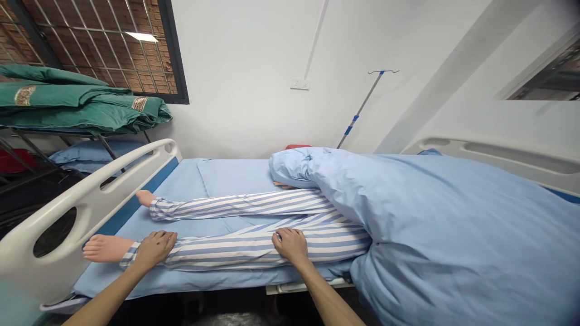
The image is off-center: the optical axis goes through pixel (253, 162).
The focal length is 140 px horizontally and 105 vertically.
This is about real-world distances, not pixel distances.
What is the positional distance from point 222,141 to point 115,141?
0.939 m

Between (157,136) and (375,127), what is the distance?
200.3cm

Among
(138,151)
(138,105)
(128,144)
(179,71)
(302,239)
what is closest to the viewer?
(302,239)

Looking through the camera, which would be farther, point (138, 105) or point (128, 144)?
point (128, 144)

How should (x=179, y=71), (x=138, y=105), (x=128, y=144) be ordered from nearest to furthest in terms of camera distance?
(x=138, y=105)
(x=179, y=71)
(x=128, y=144)

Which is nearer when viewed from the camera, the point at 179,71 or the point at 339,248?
the point at 339,248

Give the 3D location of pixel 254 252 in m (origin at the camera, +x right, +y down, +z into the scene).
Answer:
(0.002, 0.358, 0.423)

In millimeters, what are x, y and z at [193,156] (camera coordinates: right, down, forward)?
(-668, -89, 1552)

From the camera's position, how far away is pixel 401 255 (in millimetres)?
321

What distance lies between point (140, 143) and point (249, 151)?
1.027 m

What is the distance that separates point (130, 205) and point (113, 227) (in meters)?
0.106

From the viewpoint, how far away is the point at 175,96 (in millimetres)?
1225

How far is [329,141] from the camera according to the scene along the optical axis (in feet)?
5.361

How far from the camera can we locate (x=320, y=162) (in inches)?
25.11

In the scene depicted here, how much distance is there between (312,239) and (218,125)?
1246 millimetres

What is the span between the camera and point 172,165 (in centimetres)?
99.0

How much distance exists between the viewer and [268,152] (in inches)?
58.89

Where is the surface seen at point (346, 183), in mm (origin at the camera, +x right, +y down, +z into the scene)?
(318, 95, 482)

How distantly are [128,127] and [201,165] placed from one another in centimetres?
60.7

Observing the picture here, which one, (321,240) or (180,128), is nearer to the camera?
(321,240)

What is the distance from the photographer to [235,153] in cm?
142.7

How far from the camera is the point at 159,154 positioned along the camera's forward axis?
2.675ft

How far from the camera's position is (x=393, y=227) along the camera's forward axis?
0.345m
